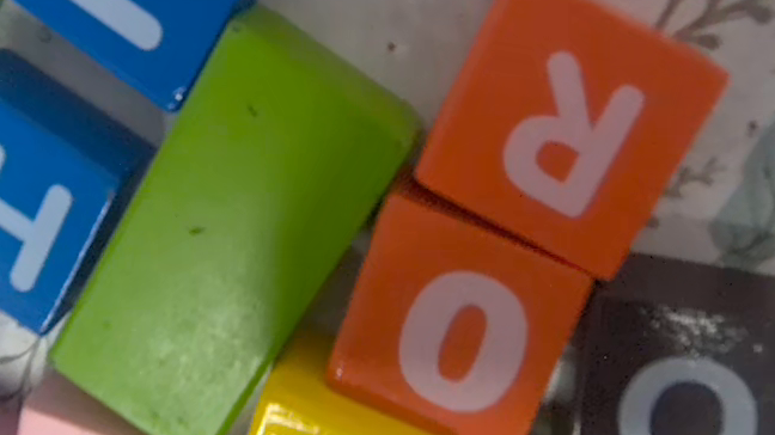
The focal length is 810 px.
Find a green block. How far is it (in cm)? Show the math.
Position in the image: (290, 144)
Edges: (142, 180), (316, 293)
Size in the image = √((316 − 142)² + (293 − 180)²) = 207 px
Physical size ≈ 2.9 cm
Distance from the camera = focal length × physical size ÷ size in the image = 810 × 2.9 ÷ 207 = 11.3 cm
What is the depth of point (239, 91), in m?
0.109
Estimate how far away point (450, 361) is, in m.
0.112
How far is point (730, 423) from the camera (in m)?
0.106
